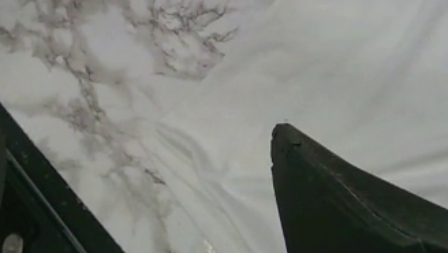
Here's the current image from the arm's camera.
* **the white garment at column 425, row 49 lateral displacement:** right by 19.5 cm
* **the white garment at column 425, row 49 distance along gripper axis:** 16.8 cm
